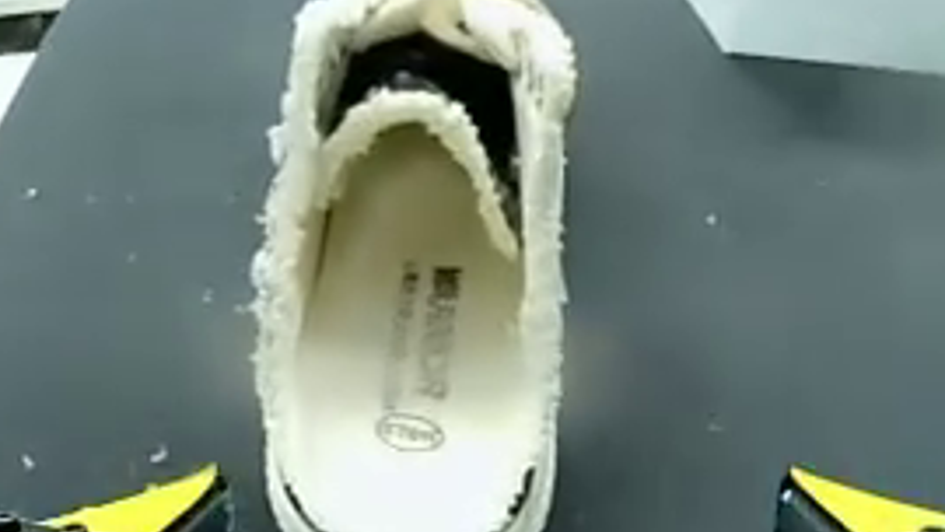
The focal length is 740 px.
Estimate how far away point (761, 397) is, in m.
0.243
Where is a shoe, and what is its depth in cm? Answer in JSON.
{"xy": [411, 257], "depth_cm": 22.6}
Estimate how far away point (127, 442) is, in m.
0.195
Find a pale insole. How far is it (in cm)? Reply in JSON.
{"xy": [411, 432], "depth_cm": 18.3}
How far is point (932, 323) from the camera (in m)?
0.280
